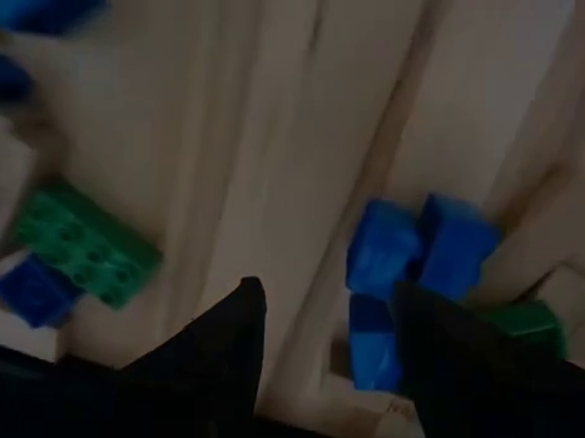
<question>Is the width of the green brick at column 78, row 238 smaller than 0.6 in? Reply YES or NO.</question>
<answer>NO</answer>
<question>Can you tell me if the small blue brick at column 36, row 289 is narrow enough for a gripper that opens to 3 in? Reply YES or NO.</question>
<answer>YES</answer>
<question>What camera-frame translation would place the green brick at column 78, row 238 exactly where the small blue brick at column 36, row 289 is (left/right, up/down, forward/back)? I need it in inches. Positive means left and down and forward.</question>
<answer>(1.1, 1.0, 0.5)</answer>
